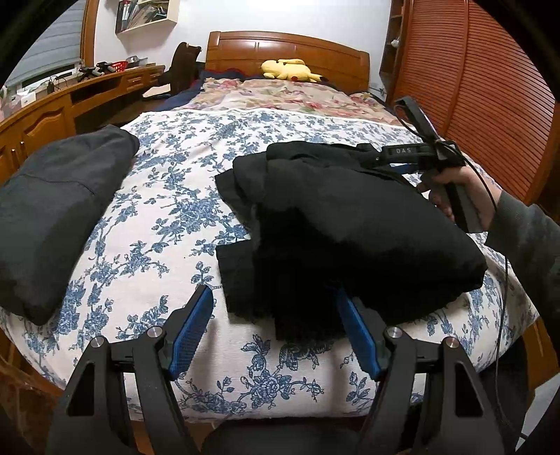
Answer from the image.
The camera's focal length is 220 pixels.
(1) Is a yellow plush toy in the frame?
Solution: yes
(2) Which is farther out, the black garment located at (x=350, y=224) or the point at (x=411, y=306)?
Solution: the point at (x=411, y=306)
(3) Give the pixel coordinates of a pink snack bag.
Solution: no pink snack bag in view
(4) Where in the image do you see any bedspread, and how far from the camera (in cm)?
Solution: (x=182, y=196), 25.6 centimetres
